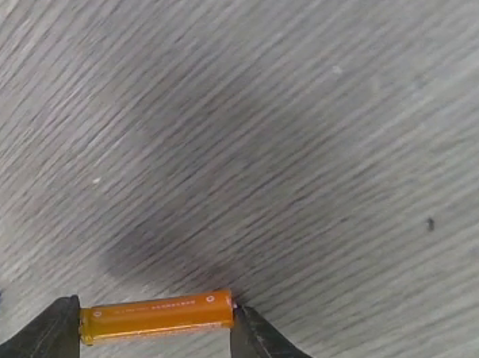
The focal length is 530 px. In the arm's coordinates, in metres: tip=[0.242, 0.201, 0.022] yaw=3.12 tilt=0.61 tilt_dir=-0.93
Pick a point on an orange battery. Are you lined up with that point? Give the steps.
Orange battery: at (207, 310)
Spot straight below the gripper: (155, 318)
Gap right in the image ≈ 0.014 m
Gap up in the image ≈ 0.005 m
Image right, in the arm's axes = (cos(yaw), sin(yaw)) = (cos(3.12), sin(3.12)) = (-1.000, 0.022)
Image up, in the arm's axes = (-sin(yaw), cos(yaw)) = (-0.022, -1.000)
Move = gap right × image right + gap up × image up = 0.014 × (-1.000, 0.022) + 0.005 × (-0.022, -1.000) = (-0.014, -0.005) m
Goal = tip + move = (0.242, 0.201) + (-0.014, -0.005) = (0.228, 0.196) m
Length of the move = √((-0.014)² + (-0.005)²) = 0.015 m
Lined up (within 0.02 m)? 0.015 < 0.02, so yes
